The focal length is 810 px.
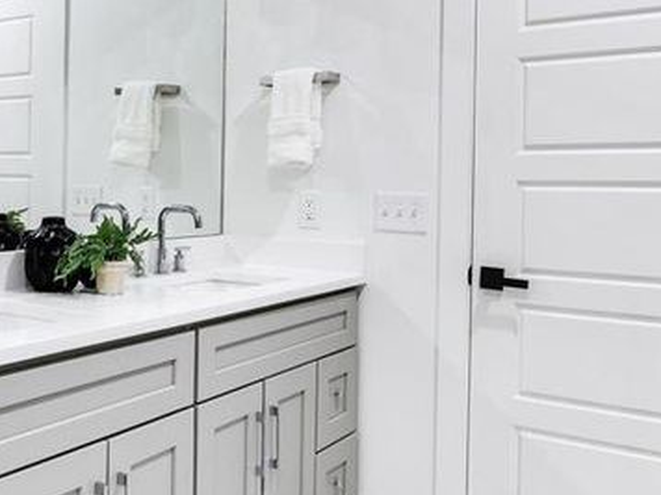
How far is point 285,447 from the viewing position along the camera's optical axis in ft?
7.55

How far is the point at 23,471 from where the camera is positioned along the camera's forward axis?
1.40m

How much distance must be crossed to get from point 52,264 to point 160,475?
63 centimetres

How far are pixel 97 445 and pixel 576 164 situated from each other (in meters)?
1.54

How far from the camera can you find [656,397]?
94.2 inches

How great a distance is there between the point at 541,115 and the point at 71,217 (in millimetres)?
1379

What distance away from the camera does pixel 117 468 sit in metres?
1.63

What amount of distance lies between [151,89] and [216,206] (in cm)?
53

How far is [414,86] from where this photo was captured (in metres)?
2.59

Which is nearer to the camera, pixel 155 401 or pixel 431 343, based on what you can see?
pixel 155 401

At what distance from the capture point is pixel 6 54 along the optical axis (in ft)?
6.55

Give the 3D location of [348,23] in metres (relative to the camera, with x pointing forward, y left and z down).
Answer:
(2.68, -0.04, -0.74)

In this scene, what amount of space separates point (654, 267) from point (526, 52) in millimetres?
680

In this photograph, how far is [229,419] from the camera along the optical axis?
6.62ft

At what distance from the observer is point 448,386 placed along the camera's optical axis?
262cm

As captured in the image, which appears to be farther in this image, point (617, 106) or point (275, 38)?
point (275, 38)

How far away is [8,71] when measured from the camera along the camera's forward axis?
200 centimetres

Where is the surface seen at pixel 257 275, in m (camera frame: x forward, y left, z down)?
(2.69, 0.26, 0.09)

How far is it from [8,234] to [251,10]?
128 cm

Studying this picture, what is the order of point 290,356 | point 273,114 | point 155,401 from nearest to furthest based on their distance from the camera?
point 155,401
point 290,356
point 273,114

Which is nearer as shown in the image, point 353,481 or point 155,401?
point 155,401

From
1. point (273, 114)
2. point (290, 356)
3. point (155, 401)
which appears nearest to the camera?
point (155, 401)

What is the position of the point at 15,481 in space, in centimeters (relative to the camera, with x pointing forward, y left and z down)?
(138, 56, 42)
